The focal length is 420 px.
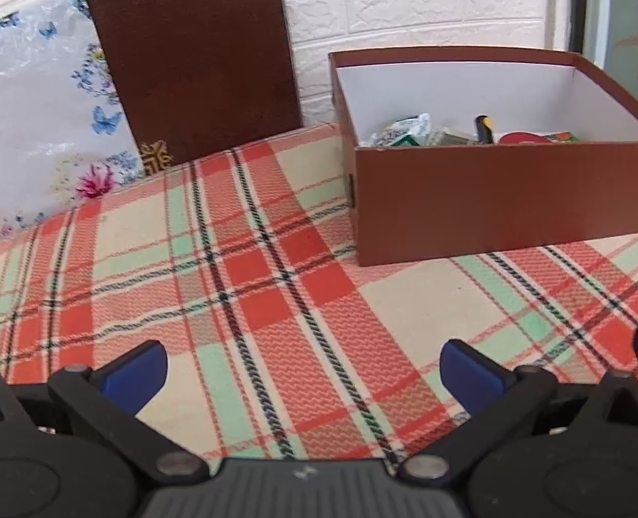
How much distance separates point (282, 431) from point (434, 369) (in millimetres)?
99

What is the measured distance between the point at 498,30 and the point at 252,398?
63.1cm

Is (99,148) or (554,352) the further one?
(99,148)

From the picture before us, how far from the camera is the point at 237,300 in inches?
12.14

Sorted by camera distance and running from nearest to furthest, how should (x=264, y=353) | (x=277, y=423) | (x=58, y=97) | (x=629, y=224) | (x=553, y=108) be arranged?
(x=277, y=423), (x=264, y=353), (x=629, y=224), (x=58, y=97), (x=553, y=108)

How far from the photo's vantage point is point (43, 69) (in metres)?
0.347

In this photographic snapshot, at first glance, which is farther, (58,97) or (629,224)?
(58,97)

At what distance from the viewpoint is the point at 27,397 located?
78 mm

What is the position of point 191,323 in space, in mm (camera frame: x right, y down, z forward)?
(-93, 47, 297)

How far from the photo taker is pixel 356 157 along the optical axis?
24.7cm

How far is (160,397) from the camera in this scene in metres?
0.250

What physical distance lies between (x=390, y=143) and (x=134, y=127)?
0.937ft

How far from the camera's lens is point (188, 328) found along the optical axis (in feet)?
0.958

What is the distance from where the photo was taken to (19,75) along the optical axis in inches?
13.27

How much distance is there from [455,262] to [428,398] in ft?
0.391

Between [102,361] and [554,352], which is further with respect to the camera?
[102,361]

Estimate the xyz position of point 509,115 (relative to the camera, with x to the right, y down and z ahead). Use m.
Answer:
(0.213, -0.157, 0.414)

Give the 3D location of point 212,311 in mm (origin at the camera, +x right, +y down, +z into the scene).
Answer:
(-79, 39, 303)

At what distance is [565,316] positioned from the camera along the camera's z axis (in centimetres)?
25.9

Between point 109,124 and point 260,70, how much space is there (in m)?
0.184

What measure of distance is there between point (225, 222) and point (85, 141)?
21.2 centimetres

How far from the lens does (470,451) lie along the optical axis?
65 millimetres

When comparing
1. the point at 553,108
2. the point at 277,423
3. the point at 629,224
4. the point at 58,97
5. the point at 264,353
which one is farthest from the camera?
the point at 553,108
